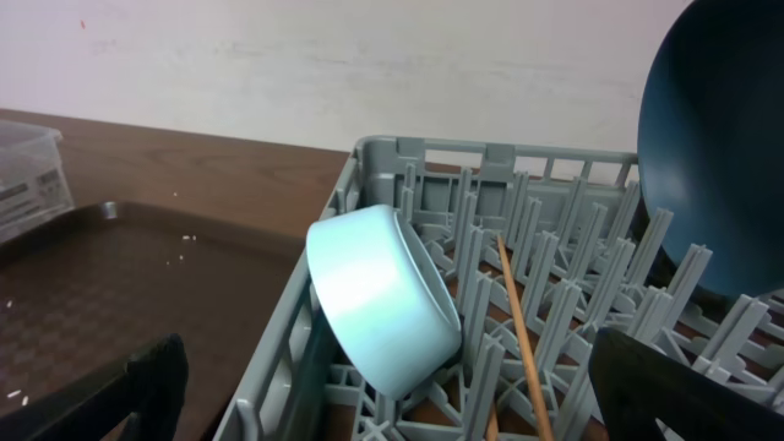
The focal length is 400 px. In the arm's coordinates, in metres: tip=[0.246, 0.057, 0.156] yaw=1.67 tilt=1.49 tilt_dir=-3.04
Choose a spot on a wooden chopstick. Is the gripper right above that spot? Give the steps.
Wooden chopstick: at (534, 386)
Going straight down, the gripper lands: below the image
Error right in the image ≈ 0.096 m
Error up in the image ≈ 0.108 m
Image right, in the arm's axes = (cos(yaw), sin(yaw)) = (cos(1.67), sin(1.67)) = (-0.099, 0.995)
Image up, in the arm's axes = (-sin(yaw), cos(yaw)) = (-0.995, -0.099)
Move = error right · image right + error up · image up = 0.096 · (-0.099, 0.995) + 0.108 · (-0.995, -0.099) = (-0.117, 0.085) m
Goal = tip + move = (0.246, 0.057) + (-0.117, 0.085) = (0.129, 0.142) m
Distance to move = √((-0.117)² + 0.085²) = 0.145 m
Lined up (within 0.02 m)? 0.145 ≥ 0.02, so no
